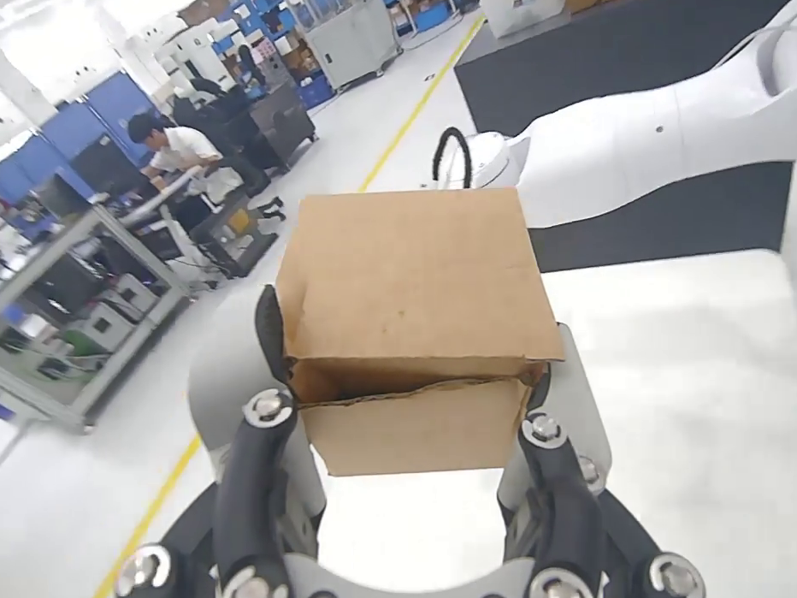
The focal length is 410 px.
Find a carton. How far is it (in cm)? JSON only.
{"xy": [413, 274], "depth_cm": 12.4}
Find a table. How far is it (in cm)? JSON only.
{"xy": [687, 400], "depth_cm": 47.7}
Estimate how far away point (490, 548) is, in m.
0.474
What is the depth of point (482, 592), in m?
0.062
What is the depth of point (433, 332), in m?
0.108
